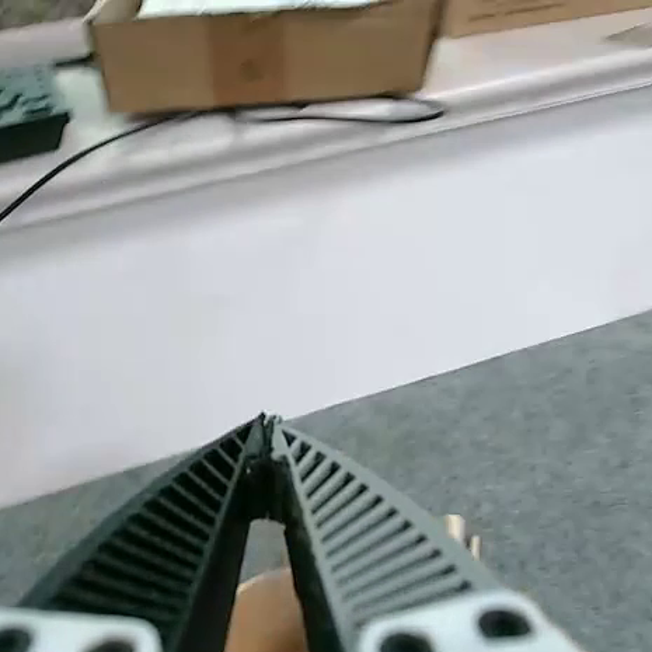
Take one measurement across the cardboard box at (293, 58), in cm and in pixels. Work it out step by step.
Physical span ≈ 17.6 cm
Edges: (96, 58), (429, 58)
Span in the image = 429 - 96 = 333 px
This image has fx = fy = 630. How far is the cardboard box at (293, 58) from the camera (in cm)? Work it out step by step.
Depth = focal length · physical span / span in the image = 630 · 17.6 / 333 = 33.3 cm
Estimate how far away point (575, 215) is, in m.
0.485
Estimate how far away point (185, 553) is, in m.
0.094
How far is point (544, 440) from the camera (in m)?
0.500
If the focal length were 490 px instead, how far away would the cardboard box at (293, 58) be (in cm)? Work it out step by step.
Depth = focal length · physical span / span in the image = 490 · 17.6 / 333 = 25.9 cm
